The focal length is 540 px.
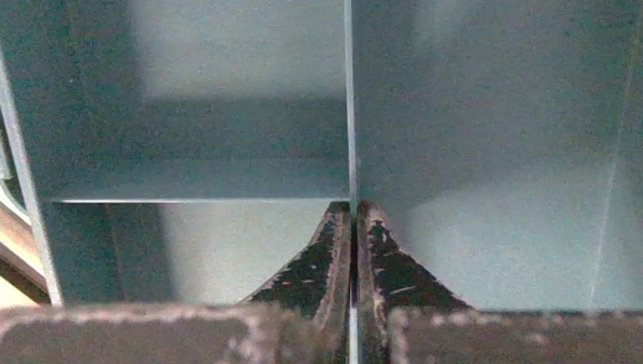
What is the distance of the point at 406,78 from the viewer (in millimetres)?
142

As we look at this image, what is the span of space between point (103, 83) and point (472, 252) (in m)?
0.117

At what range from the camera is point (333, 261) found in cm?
10.0

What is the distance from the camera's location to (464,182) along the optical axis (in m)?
0.153

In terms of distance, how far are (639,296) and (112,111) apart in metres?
0.152

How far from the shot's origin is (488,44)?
137 millimetres

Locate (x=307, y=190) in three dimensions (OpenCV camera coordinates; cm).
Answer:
(-0.3, 0.2, 13.8)

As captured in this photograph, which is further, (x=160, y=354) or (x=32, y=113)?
(x=32, y=113)

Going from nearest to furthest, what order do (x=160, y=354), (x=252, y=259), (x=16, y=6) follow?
(x=160, y=354) → (x=16, y=6) → (x=252, y=259)

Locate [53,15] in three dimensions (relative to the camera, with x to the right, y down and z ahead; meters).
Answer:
(-0.067, -0.042, 0.137)

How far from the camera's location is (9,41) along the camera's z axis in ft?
0.403

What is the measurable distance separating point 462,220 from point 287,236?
2.08 inches

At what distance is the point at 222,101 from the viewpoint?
0.148 metres

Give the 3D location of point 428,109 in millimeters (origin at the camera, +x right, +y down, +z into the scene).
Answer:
(30, -20, 145)

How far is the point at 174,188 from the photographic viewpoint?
14.1 cm

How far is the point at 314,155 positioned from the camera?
153mm

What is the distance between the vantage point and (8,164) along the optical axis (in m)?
0.173

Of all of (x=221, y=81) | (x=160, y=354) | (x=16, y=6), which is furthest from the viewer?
(x=221, y=81)

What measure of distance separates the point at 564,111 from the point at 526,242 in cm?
4.2

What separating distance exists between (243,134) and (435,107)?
54mm

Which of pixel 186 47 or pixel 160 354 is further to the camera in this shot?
pixel 186 47

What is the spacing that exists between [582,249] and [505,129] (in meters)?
0.047

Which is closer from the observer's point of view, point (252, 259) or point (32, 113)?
point (32, 113)
